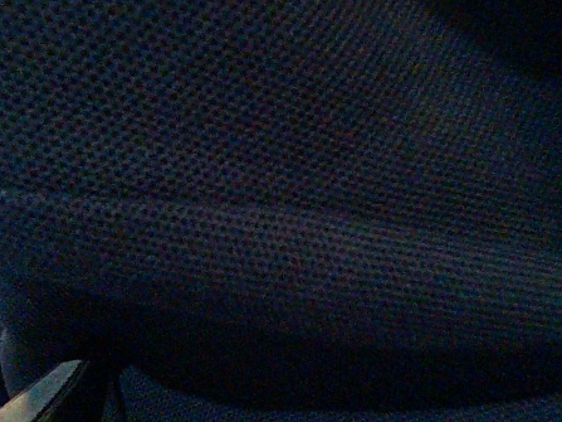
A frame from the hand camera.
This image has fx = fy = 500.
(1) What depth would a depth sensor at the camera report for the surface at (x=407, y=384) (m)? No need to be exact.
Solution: 0.08 meters.
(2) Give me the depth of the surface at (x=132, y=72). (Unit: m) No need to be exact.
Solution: 0.06 meters.
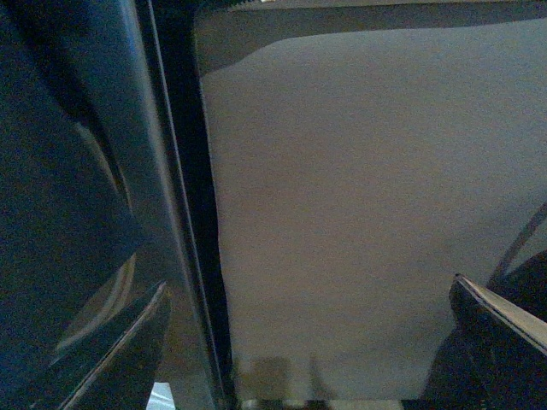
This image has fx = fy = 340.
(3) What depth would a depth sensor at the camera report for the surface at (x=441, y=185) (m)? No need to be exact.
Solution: 0.27 meters.
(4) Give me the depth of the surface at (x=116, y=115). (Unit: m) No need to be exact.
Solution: 0.23 meters.
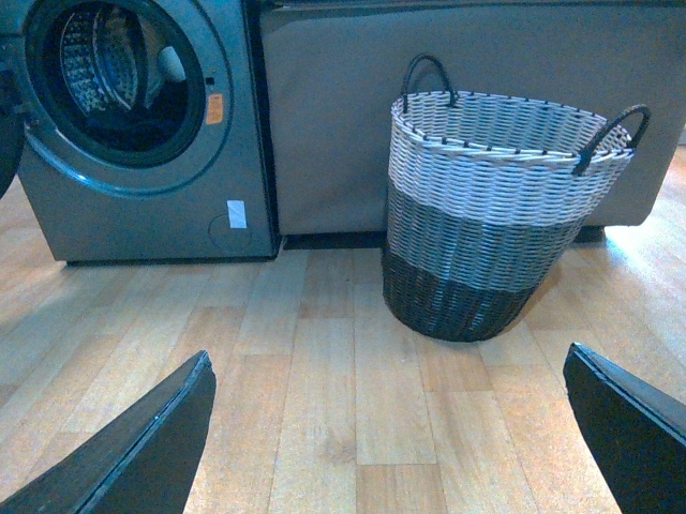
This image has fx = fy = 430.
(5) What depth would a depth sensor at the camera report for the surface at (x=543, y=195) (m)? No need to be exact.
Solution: 0.67 meters.
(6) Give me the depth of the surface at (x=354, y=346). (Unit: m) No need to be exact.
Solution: 0.87 meters.
